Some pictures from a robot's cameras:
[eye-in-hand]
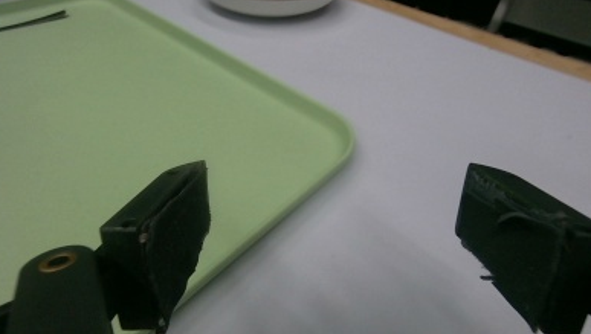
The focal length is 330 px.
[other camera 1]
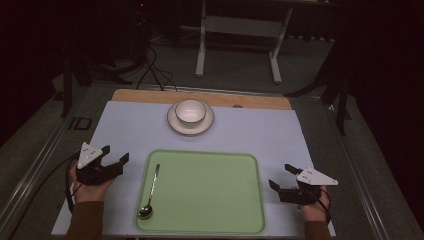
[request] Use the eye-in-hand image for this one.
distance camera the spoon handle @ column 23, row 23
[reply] 32.7 centimeters.
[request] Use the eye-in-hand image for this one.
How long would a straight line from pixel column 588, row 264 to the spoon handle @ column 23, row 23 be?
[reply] 44.7 centimeters.
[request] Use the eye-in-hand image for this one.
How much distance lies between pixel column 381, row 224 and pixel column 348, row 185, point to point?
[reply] 3.2 centimeters.
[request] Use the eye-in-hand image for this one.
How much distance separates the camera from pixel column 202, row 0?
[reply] 40.5 centimeters.
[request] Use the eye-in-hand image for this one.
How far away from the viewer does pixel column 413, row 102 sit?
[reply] 27.1 centimeters.
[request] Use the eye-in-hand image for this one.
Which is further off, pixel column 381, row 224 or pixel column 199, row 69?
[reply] Pixel column 199, row 69.
